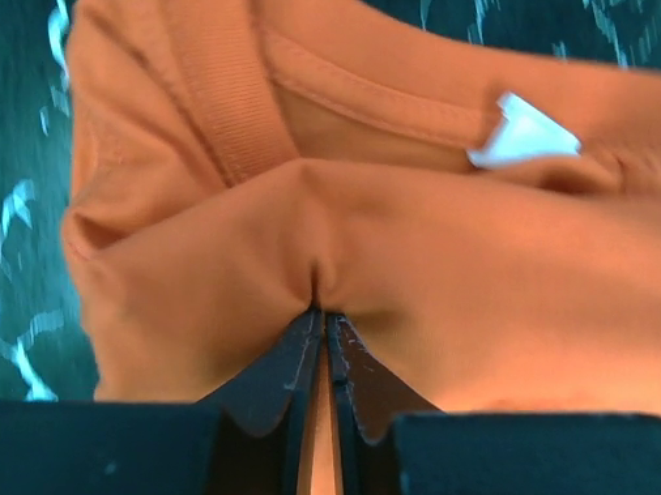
[request] The surface at [294, 11] — depth? Use cm. A rough figure will do. Write numbers in words.
[reply] Thirteen centimetres
[request] The surface at [107, 35] — depth? Use cm. A rough figure will do. Write numbers in words.
[reply] Twelve centimetres
[request] The surface at [579, 30] — depth? Use cm. A rough figure will do. Write numbers in words.
[reply] Fifteen centimetres
[request] The surface at [37, 65] — depth? Use cm. A rough figure will do. Write numbers in words.
[reply] Thirteen centimetres
